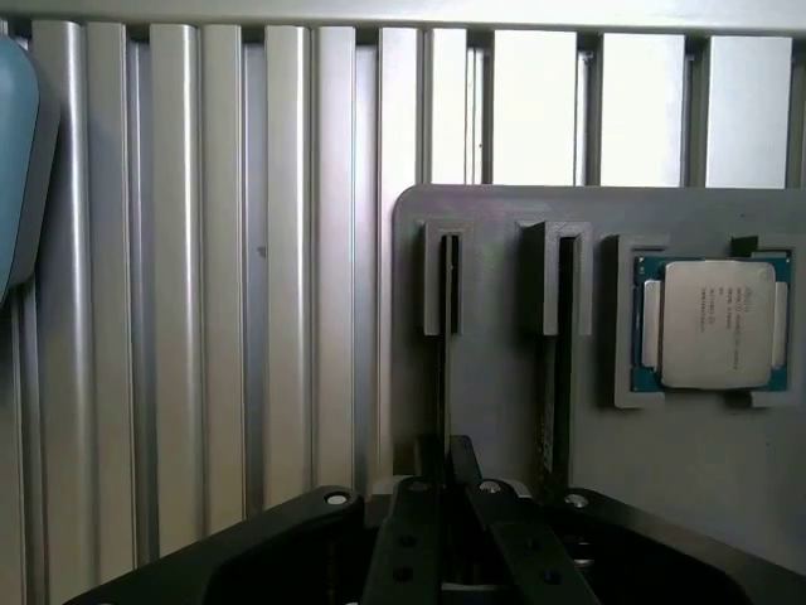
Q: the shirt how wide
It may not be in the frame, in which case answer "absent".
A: absent
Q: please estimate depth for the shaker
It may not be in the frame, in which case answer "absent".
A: absent
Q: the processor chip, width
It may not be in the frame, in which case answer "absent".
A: 4 centimeters.
